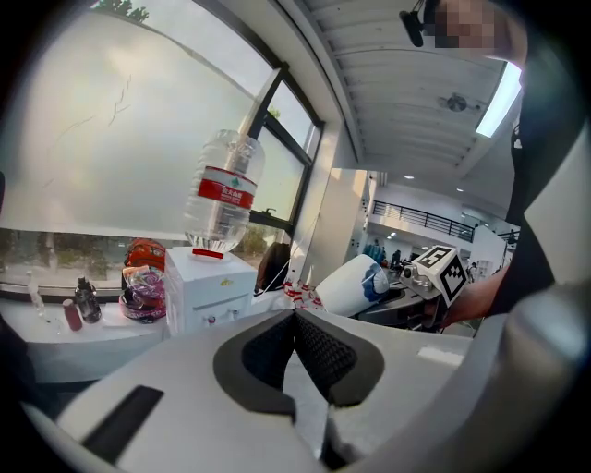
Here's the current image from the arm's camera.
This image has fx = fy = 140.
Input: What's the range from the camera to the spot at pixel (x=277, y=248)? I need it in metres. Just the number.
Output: 1.344
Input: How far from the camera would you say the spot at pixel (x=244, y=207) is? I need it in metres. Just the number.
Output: 0.472
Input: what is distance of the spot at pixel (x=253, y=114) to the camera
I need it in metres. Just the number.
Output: 0.858
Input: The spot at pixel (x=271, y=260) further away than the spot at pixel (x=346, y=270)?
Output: yep
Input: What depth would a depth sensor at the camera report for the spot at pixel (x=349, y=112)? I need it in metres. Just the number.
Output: 1.409
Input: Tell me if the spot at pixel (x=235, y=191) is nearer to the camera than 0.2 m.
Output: nope
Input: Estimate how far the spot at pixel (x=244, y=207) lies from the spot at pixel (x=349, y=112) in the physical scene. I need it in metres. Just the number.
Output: 2.038
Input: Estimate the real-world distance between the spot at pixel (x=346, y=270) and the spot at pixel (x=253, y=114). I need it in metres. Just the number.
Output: 1.278
